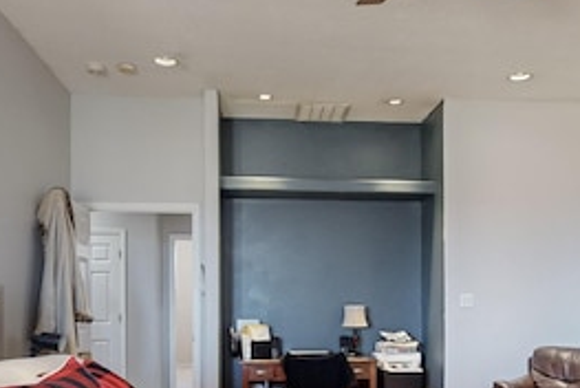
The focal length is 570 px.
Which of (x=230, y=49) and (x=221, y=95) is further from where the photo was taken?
(x=221, y=95)

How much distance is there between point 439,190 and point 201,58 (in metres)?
2.21

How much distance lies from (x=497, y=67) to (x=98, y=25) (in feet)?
9.00

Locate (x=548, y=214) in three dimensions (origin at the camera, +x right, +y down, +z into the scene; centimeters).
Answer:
(226, 20, 492)

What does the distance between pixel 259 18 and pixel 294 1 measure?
0.30 m

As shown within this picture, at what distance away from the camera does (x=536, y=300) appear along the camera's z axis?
15.6ft

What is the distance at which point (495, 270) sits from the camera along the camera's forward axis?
4.80 meters

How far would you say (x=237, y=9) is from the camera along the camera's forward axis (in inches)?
141

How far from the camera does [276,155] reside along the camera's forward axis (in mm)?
5605

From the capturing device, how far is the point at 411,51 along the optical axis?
162 inches

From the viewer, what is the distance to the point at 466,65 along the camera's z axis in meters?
4.33

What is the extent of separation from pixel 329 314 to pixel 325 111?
6.13ft

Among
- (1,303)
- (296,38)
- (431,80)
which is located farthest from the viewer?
(431,80)

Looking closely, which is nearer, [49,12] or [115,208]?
[49,12]

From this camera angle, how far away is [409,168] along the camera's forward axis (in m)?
5.66

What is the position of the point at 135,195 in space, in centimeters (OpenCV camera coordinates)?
(-127, 5, 491)

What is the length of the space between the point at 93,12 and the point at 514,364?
4071 millimetres

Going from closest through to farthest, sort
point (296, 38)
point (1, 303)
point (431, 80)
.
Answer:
point (1, 303) < point (296, 38) < point (431, 80)

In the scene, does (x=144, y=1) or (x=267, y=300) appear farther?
(x=267, y=300)

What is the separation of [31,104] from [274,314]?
2650 mm

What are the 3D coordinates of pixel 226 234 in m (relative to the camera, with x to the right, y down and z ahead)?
(-0.59, 0.42, 5.47)

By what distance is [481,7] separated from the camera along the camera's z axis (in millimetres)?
3486

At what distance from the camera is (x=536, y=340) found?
470cm
